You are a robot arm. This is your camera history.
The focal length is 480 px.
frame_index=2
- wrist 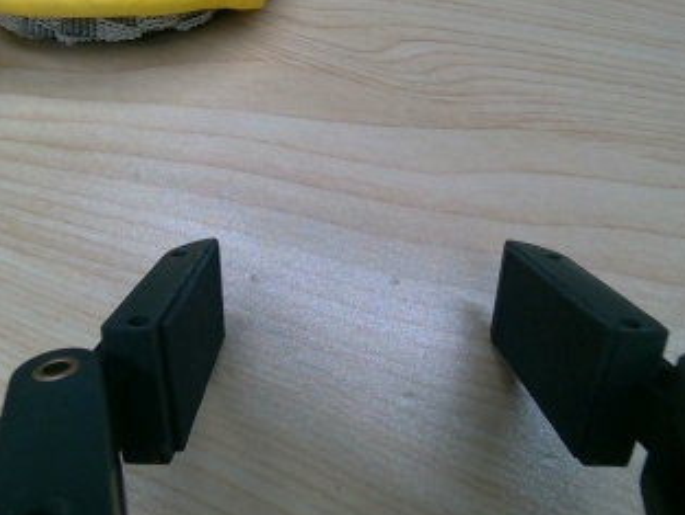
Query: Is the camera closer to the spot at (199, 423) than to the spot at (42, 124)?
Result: Yes.
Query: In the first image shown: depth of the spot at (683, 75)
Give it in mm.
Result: 156 mm.
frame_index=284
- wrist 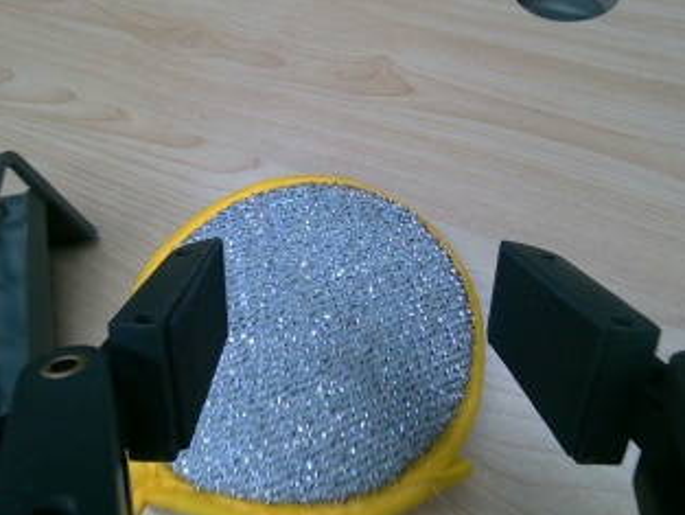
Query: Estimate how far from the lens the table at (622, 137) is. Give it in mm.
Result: 196 mm.
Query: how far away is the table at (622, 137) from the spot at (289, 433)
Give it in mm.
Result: 173 mm.
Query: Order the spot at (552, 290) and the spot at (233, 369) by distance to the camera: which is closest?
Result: The spot at (552, 290).
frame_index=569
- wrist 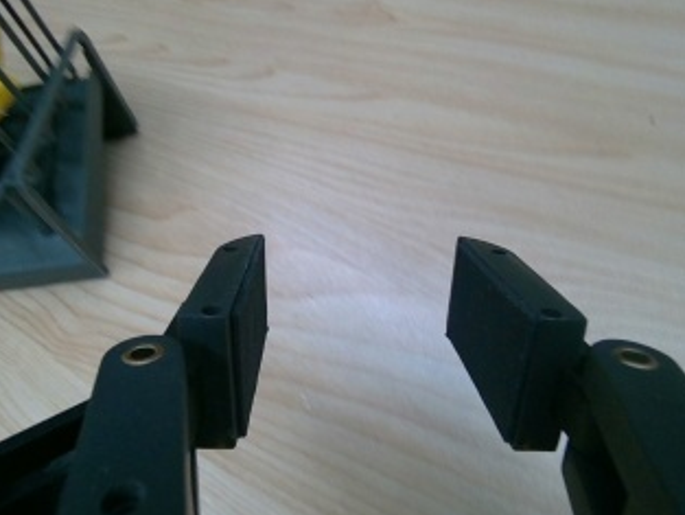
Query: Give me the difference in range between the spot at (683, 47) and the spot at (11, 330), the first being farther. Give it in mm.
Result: 34 mm.
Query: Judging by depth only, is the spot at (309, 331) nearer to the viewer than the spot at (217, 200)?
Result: Yes.
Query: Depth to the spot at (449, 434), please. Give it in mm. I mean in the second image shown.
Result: 133 mm.
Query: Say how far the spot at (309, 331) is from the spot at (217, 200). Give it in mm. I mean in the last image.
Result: 81 mm.
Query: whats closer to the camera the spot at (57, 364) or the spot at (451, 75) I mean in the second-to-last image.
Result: The spot at (57, 364).
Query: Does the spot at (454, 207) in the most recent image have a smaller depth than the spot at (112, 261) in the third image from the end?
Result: No.
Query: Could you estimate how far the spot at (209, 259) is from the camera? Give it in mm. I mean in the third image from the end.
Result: 85 mm.
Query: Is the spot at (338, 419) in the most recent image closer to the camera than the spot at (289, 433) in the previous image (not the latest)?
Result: No.
